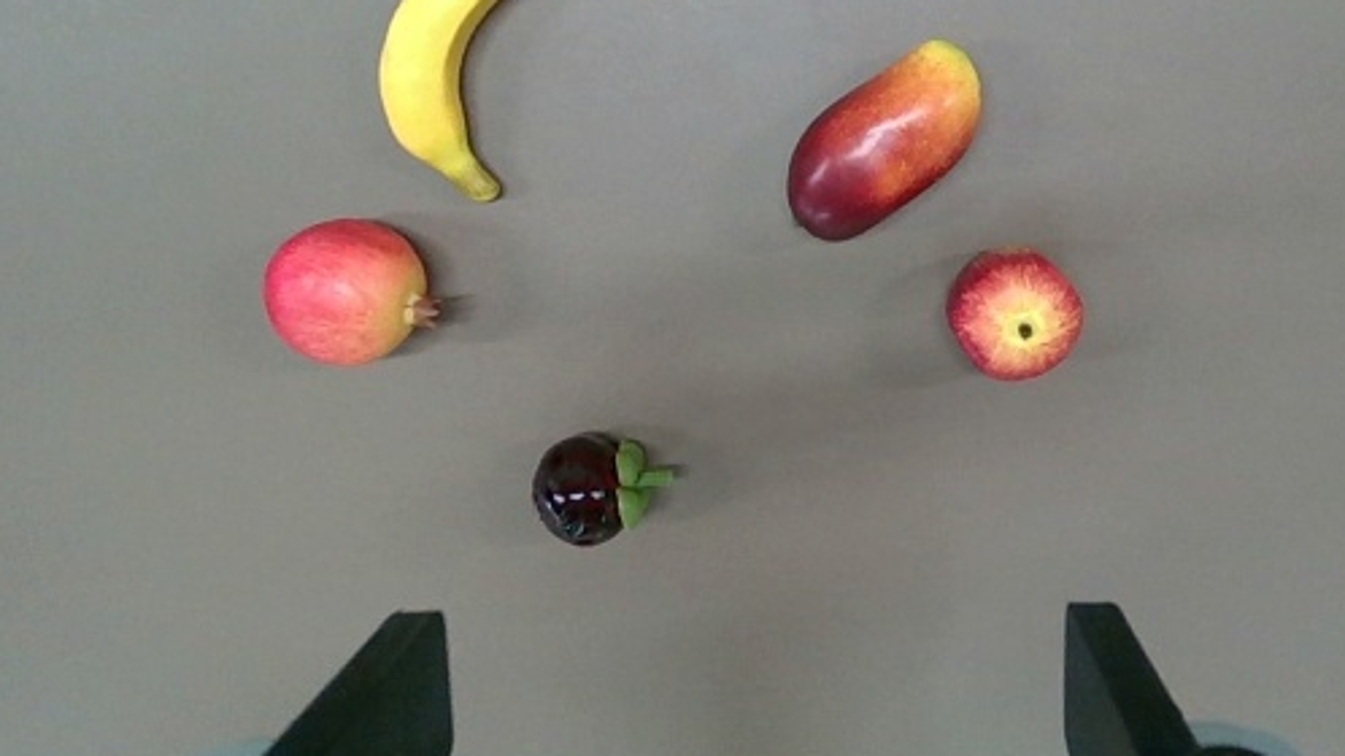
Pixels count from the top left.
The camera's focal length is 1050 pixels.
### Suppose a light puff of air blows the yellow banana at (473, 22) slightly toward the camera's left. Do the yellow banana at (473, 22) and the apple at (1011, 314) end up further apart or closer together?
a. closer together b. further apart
b

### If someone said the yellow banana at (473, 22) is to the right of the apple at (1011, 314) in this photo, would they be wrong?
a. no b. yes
b

